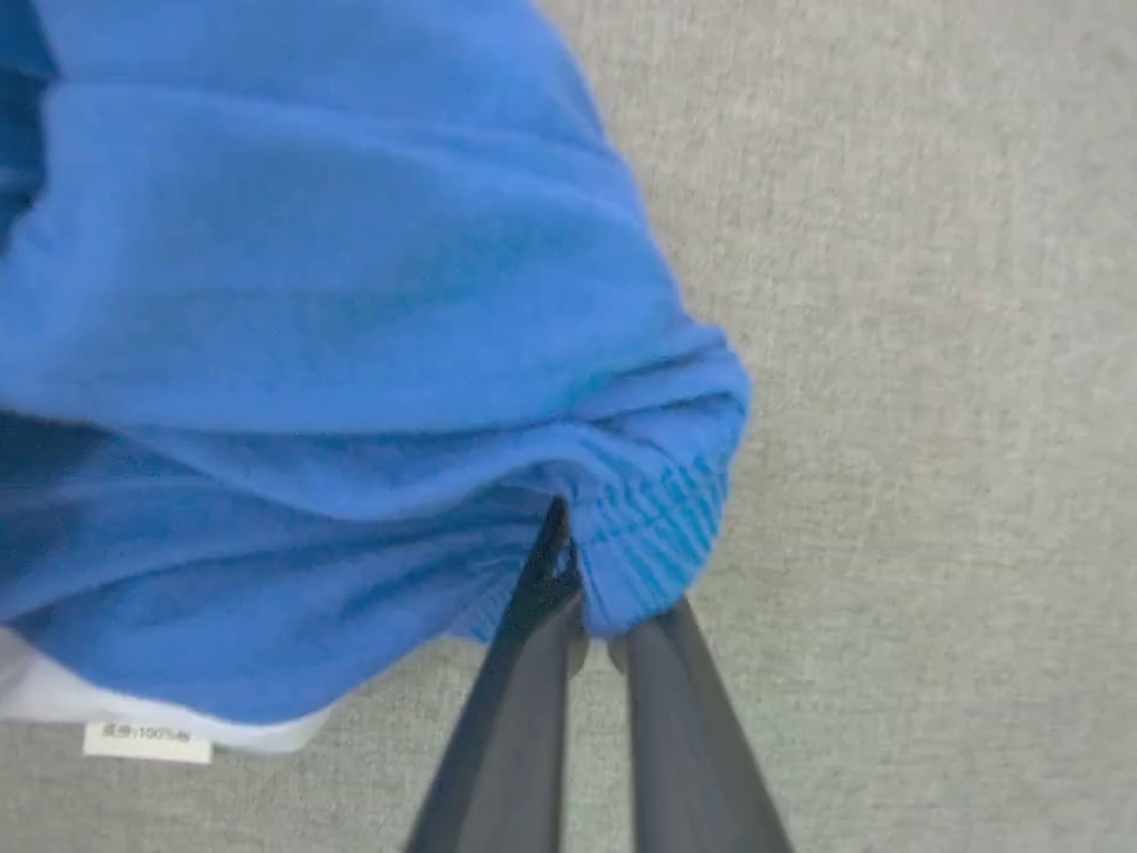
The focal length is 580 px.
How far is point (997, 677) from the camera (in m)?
0.141
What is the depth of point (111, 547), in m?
0.106
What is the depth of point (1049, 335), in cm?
15.7
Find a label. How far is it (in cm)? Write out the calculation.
Pixel: (148, 743)
Opposite edges: (83, 737), (212, 747)
Size in the image = sqrt((212 - 83)^2 + (747 - 737)^2) = 129 px
True size: about 2.8 cm
Depth = focal length * true size / size in the image = 580 * 2.8 / 129 = 12.6 cm
